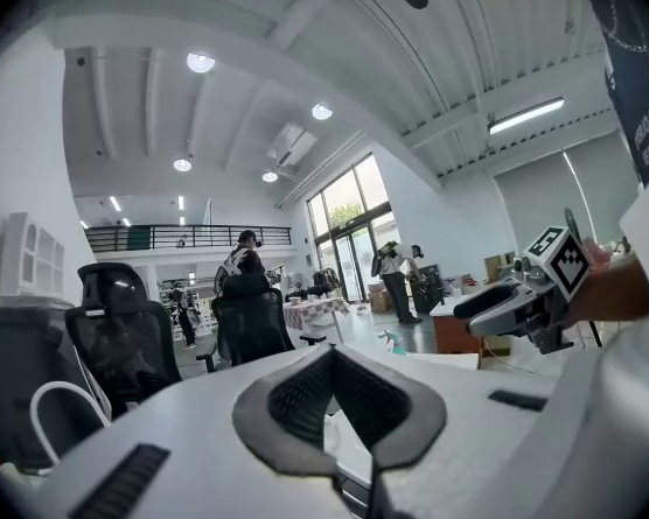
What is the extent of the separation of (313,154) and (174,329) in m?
7.124

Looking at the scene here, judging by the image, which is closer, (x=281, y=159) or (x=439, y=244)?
(x=439, y=244)

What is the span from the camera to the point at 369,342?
2.413 metres

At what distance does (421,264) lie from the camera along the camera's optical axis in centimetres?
380.0

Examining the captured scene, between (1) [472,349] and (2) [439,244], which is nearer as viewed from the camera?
(1) [472,349]

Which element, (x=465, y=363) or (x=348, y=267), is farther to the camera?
(x=348, y=267)

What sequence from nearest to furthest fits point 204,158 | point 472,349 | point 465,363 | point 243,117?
point 465,363 < point 472,349 < point 243,117 < point 204,158

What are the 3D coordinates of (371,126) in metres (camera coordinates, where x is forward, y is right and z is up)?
(1.496, 0.470, 1.342)

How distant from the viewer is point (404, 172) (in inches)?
153.71

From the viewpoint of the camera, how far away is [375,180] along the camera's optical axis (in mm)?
4879

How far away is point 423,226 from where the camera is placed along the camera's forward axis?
3735 mm

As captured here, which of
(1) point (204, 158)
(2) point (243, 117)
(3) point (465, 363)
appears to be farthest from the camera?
(1) point (204, 158)

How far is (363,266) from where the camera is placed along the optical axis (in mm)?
5399

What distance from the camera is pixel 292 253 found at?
7.153 meters

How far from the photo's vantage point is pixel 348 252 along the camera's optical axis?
5758 mm

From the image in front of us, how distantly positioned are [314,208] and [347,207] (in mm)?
1611

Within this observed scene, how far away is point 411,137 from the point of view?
74.68 inches

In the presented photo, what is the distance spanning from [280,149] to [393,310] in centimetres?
537.8

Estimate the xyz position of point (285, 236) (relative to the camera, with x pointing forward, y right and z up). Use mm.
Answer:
(7375, -1662, 993)

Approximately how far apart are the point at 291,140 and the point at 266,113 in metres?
1.065

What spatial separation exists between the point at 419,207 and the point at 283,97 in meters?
4.496

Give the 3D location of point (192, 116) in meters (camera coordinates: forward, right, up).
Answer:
(3.590, -3.899, 4.194)

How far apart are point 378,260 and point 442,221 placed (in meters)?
1.784
